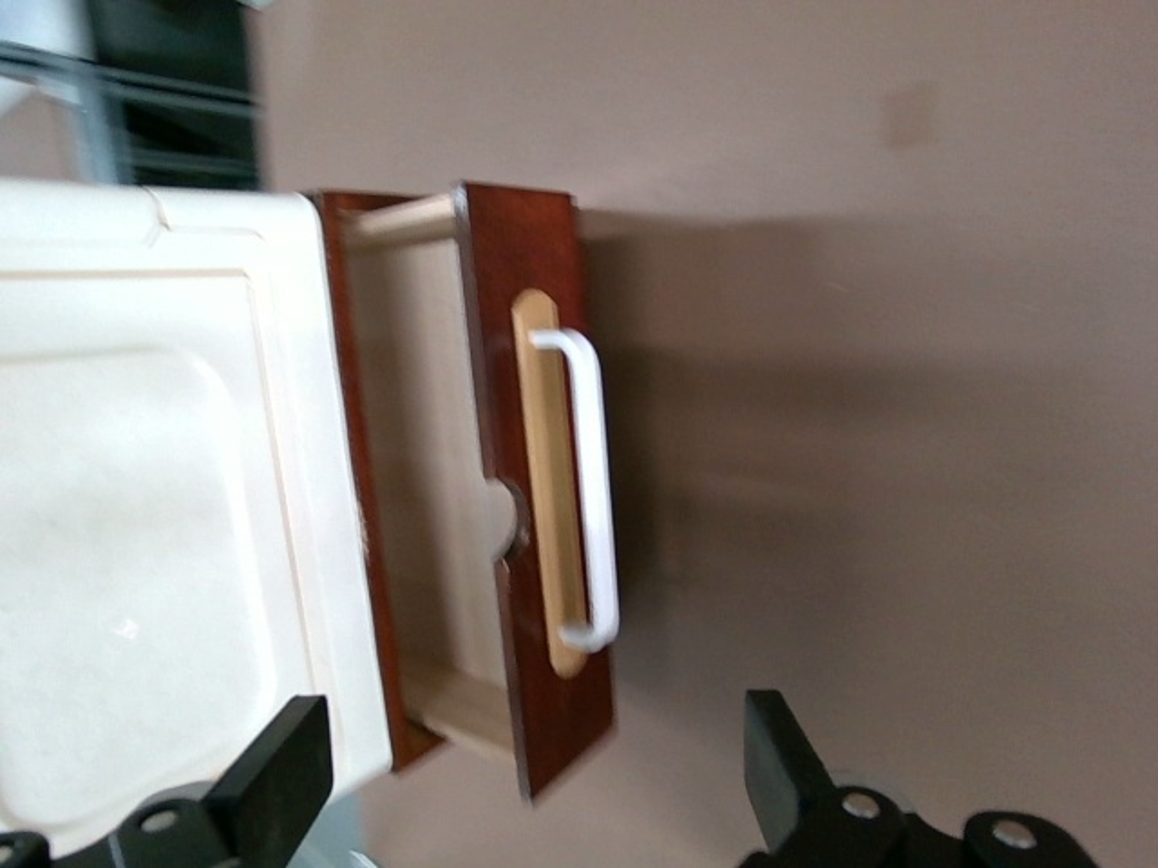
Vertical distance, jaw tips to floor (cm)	30.7
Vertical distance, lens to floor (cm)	41.0
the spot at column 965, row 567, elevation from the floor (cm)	0.0
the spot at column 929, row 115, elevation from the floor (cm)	0.0
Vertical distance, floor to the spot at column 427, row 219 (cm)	15.4
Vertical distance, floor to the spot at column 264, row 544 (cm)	25.1
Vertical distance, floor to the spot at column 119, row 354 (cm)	29.8
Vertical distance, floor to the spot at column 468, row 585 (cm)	12.9
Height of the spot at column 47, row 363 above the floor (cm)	32.4
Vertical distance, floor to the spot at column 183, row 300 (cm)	26.8
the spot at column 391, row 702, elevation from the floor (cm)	19.3
